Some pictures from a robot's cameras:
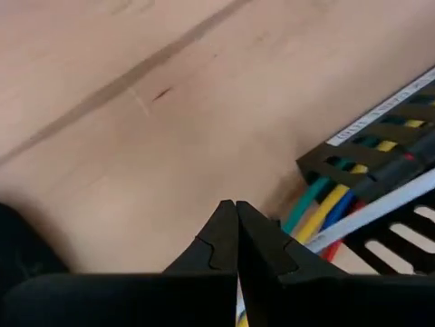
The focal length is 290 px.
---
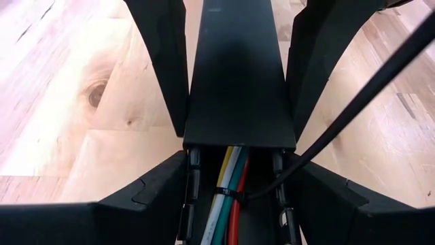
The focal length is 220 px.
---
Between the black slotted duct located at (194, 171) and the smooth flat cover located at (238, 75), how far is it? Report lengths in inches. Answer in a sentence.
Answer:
It comes to 2.3 inches.
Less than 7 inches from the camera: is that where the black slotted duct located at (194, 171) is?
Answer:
yes
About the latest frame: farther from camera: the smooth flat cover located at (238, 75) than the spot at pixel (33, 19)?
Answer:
no
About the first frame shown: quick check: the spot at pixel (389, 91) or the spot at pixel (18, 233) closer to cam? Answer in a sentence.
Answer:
The spot at pixel (18, 233) is nearer.
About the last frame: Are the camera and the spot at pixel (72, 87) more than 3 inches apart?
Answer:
yes
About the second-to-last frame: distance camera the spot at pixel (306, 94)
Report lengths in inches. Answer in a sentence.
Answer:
I'd say 5.1 inches.
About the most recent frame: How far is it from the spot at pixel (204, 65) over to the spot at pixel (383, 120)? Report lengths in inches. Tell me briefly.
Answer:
Best guess: 5.9 inches.
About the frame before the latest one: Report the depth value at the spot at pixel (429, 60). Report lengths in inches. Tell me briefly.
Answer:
5.5 inches, roughly.
